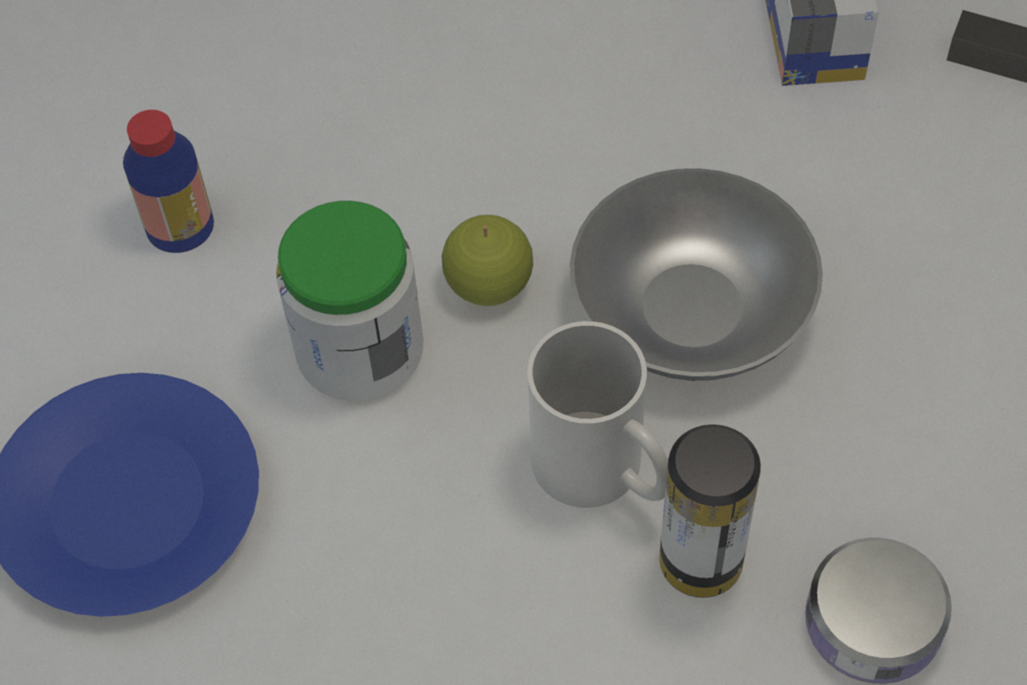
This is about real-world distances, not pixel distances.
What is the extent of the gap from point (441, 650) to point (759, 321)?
1.039 feet

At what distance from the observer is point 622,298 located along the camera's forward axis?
1.246 m

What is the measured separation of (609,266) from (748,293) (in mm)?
98

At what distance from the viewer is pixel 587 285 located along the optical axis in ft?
4.028

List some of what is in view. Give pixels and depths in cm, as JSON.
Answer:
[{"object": "can", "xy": [708, 509], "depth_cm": 102.7}, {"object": "plate", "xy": [124, 494], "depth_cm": 117.9}]

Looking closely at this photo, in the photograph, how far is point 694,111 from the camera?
4.399ft

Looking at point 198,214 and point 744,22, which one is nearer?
point 198,214

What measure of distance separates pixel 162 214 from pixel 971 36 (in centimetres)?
60.3

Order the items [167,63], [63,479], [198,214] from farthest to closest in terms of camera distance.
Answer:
[167,63] → [198,214] → [63,479]

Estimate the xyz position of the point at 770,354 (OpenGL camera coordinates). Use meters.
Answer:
(0.166, -0.008, -1.170)

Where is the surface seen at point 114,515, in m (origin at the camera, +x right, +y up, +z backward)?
(-0.258, -0.112, -1.171)

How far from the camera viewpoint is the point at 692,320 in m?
1.239

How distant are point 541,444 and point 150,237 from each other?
344mm

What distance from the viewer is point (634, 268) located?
4.131 ft

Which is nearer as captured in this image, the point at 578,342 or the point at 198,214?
the point at 578,342

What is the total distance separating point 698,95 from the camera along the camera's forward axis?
4.426 ft

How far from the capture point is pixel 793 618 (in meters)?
1.124

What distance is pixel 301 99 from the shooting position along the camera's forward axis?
4.454 ft
